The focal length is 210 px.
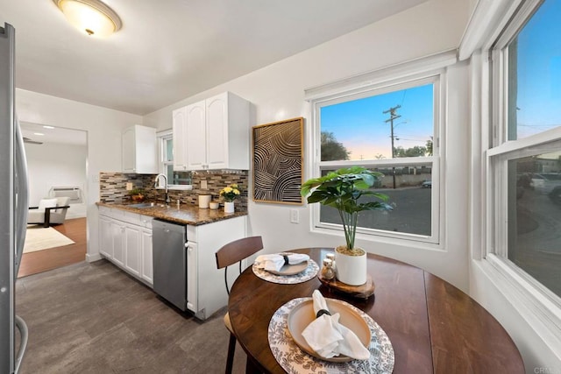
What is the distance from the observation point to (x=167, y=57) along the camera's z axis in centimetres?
194

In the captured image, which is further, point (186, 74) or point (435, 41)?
point (186, 74)

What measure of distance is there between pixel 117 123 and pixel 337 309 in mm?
4220

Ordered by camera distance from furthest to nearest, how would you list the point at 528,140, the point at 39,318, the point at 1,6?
the point at 39,318 → the point at 1,6 → the point at 528,140

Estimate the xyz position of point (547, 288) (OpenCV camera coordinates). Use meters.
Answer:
(1.00, 0.38, 0.77)

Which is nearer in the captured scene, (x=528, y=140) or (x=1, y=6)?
(x=528, y=140)

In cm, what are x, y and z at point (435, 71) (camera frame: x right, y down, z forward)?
(103, -77, 137)

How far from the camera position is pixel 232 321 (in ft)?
2.41

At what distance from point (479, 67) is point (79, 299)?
3839 millimetres

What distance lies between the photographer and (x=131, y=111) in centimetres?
350

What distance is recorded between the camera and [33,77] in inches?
90.4

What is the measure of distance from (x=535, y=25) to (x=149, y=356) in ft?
9.19

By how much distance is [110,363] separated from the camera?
4.59ft

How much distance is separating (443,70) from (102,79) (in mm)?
3299

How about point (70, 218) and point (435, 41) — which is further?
point (70, 218)

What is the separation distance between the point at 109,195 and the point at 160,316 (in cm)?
249

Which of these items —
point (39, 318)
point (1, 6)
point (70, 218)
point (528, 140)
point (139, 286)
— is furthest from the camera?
point (70, 218)

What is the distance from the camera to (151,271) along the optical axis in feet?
7.25

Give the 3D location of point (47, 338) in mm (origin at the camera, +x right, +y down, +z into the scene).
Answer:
(-1813, 1181, 1599)

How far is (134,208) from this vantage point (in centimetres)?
244

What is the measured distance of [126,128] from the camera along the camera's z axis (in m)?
3.43

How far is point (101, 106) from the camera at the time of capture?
3.21m

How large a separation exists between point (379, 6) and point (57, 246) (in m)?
5.69
